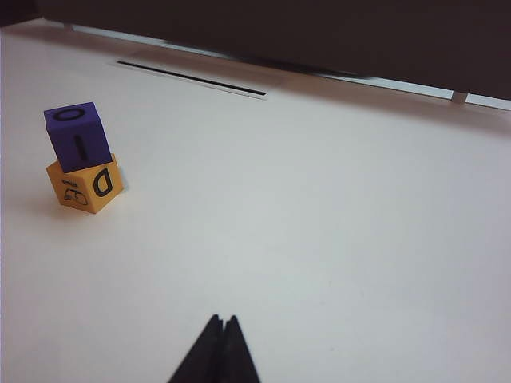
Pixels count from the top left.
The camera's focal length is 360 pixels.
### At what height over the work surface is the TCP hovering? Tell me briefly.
To bring its tips level with the work surface, the hand must descend 184 mm.

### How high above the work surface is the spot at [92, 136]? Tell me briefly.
Measured up from the work surface, the spot at [92, 136] is at 84 mm.

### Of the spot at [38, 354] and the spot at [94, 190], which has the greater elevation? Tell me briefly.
The one that's higher is the spot at [94, 190].

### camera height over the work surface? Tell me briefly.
The camera is 272 mm above the work surface.

